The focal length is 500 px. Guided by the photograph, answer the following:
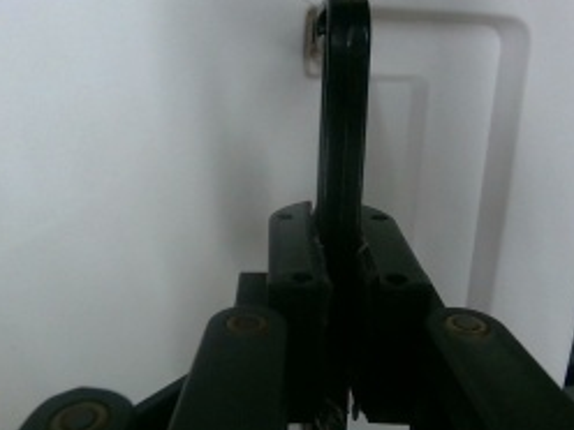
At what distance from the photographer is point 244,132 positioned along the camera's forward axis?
0.191 m

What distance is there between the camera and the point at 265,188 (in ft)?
0.651

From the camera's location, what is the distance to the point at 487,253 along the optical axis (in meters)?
0.222

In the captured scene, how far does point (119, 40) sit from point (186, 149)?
44 millimetres

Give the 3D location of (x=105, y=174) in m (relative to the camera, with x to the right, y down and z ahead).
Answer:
(-0.069, -0.015, 0.189)

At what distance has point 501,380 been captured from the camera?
0.062 metres

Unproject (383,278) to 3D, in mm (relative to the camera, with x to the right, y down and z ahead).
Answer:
(15, 10, 80)

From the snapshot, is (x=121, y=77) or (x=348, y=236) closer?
(x=348, y=236)

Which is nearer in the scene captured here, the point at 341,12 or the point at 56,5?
the point at 341,12

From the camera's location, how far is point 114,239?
197 mm

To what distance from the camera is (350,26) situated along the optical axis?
0.268ft

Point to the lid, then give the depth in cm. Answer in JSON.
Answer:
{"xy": [112, 179], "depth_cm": 19.0}

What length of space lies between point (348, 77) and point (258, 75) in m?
0.108

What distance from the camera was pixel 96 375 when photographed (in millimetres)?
212

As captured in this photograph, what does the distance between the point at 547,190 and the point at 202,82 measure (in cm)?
15.0

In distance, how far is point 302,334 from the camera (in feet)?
0.260

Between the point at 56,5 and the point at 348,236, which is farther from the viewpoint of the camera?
the point at 56,5

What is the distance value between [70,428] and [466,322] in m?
0.056
